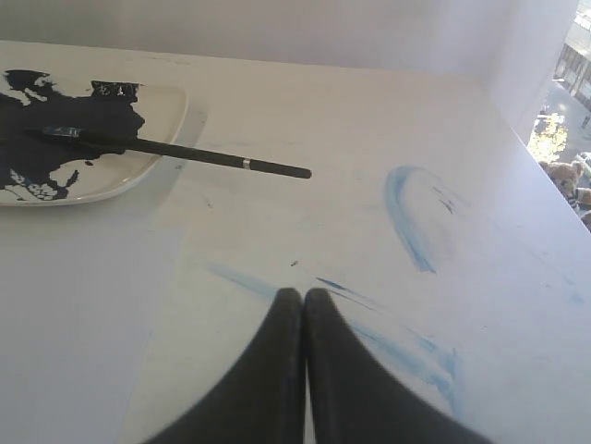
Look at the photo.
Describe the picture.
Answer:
A white tabletop streaked with blue holds a pale plate covered in dark paint with a dark brush lying across its rim, while dark gripper fingers show at the bottom edge.
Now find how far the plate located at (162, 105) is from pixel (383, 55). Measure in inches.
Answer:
15.6 inches
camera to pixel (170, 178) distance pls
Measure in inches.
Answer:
17.0 inches
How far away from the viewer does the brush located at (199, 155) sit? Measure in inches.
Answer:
16.0 inches
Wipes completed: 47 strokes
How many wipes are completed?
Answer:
47 strokes have been completed.
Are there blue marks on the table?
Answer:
Yes, several blue smears.
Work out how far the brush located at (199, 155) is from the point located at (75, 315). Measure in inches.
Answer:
6.6 inches
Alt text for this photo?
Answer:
A dark brush rests on a paint-stained plate on a white table with blue smears.
